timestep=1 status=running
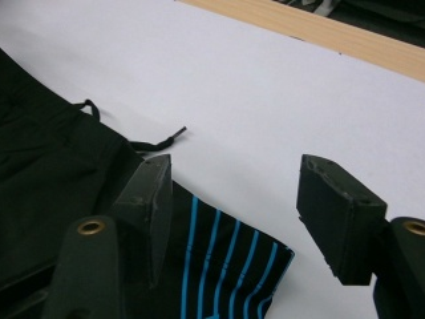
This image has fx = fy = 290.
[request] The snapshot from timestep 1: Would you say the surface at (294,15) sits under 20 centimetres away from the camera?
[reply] No.
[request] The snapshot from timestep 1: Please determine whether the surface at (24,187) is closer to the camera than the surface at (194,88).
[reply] Yes.
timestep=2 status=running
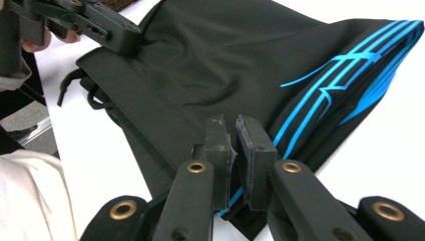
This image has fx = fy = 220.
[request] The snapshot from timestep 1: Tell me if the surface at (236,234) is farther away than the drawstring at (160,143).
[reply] No.
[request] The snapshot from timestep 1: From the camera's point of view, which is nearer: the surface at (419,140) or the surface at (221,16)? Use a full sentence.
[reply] Checking the surface at (419,140) against the surface at (221,16), the one with less depth is the surface at (419,140).
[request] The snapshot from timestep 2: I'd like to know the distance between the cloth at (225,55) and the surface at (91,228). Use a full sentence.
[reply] In the real scene, the cloth at (225,55) and the surface at (91,228) are separated by 16.2 centimetres, point to point.
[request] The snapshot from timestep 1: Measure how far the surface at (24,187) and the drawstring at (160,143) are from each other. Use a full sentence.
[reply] Taking depth into account, the surface at (24,187) and the drawstring at (160,143) are 9.5 centimetres apart.
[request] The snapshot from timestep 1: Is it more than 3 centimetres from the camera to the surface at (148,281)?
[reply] Yes.
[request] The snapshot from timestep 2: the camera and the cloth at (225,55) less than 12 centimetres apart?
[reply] No.
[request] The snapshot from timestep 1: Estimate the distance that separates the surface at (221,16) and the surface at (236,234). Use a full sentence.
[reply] The real-world distance between the surface at (221,16) and the surface at (236,234) is approximately 25.4 centimetres.
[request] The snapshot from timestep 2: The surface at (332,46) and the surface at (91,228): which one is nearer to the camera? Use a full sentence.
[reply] Between the surface at (332,46) and the surface at (91,228), the lens is nearest to the surface at (91,228).
